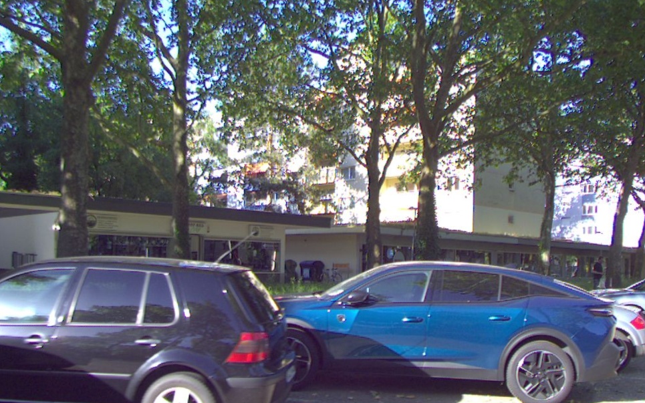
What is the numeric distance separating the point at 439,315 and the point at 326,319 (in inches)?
48.9

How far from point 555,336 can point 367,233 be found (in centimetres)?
2107

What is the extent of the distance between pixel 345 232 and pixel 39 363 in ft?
119

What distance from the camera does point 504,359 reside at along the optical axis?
7.19 m

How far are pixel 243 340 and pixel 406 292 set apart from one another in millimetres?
4264

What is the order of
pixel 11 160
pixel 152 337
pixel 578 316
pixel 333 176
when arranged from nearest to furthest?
pixel 152 337
pixel 578 316
pixel 11 160
pixel 333 176

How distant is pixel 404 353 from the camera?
23.9 feet

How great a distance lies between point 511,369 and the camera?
23.8ft

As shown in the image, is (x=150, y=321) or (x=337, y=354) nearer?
(x=150, y=321)

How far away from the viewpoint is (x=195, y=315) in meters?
5.05

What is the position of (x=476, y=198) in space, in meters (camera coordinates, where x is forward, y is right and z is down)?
(52.76, 11.97, -0.15)

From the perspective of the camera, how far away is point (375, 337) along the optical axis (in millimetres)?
7308

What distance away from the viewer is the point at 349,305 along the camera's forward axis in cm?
738

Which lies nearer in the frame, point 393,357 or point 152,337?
point 152,337

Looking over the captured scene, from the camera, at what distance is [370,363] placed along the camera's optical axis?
7263mm

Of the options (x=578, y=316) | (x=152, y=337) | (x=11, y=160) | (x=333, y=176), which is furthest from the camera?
(x=333, y=176)

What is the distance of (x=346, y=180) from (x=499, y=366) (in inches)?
2103

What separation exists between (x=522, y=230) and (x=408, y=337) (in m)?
52.8

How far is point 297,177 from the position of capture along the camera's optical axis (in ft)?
197

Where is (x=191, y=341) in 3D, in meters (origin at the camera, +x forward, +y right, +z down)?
(4.88, -0.99, 1.02)

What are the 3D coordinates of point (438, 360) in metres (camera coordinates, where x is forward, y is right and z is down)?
(7.25, 1.27, 1.69)

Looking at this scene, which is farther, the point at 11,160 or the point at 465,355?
the point at 11,160

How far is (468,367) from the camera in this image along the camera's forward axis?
724 cm
